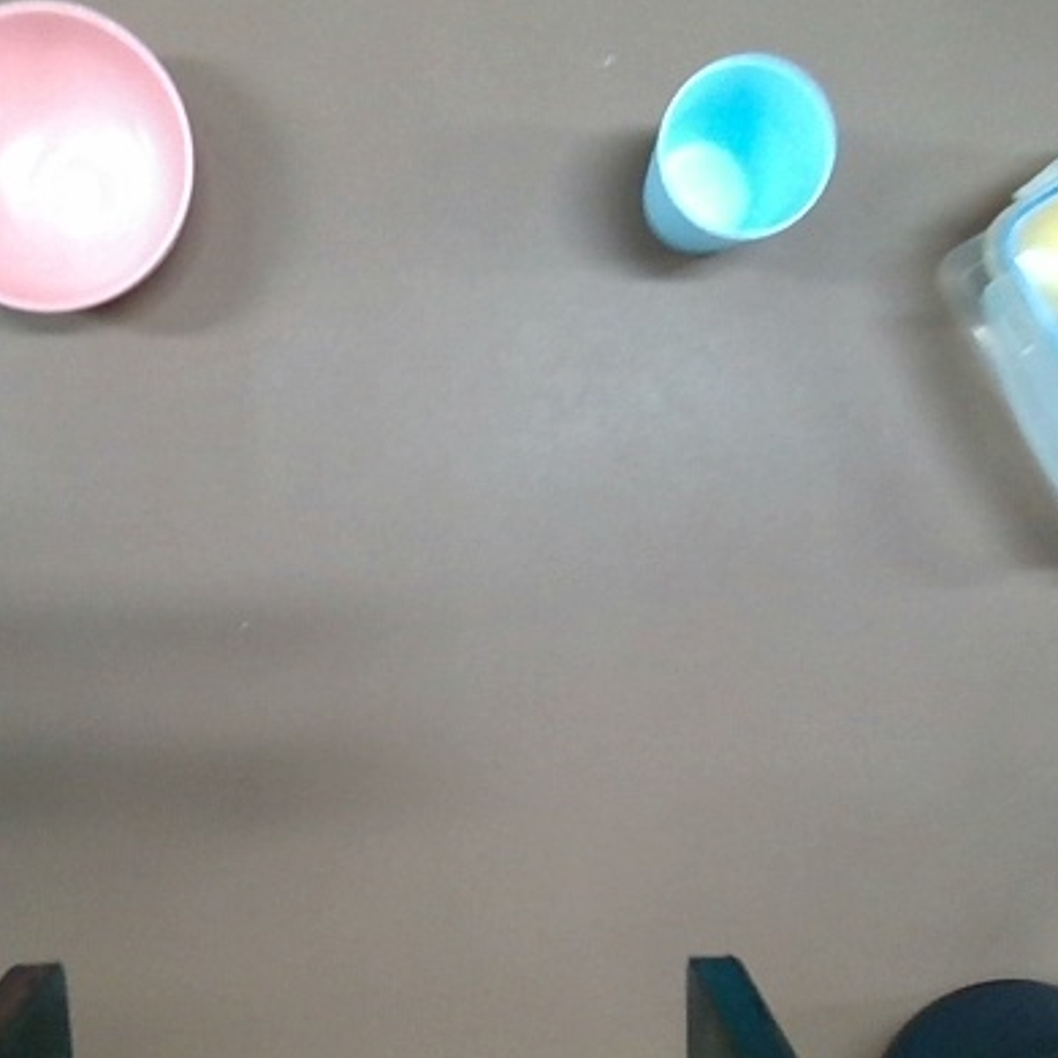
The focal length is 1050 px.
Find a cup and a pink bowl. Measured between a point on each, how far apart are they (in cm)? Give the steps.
Cup: pixel (744, 158), depth ~ 52.0 cm
Pink bowl: pixel (44, 136), depth ~ 50.9 cm
Gap across the image ~ 34.4 cm
Depth gap = 52.0 - 50.9 = 1.1 cm
Distance = sqrt(gap across the image**2 + depth gap**2) = sqrt(34.4**2 + 1.1**2) = 34.4 cm
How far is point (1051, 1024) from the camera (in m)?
0.54
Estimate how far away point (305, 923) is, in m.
0.57
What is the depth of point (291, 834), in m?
0.56
